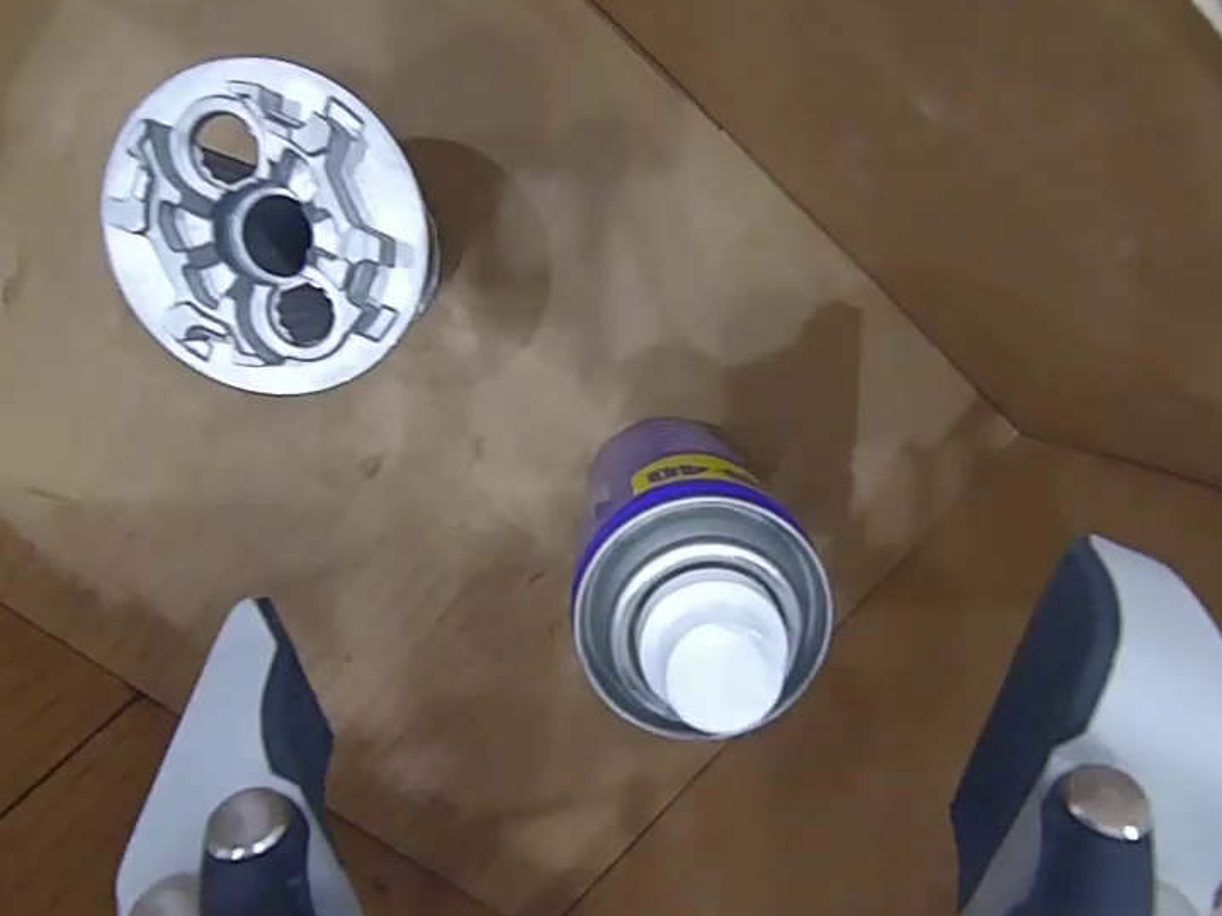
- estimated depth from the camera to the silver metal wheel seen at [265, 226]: 14.9 cm
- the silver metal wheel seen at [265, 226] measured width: 5.9 cm
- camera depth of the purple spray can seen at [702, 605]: 12.1 cm
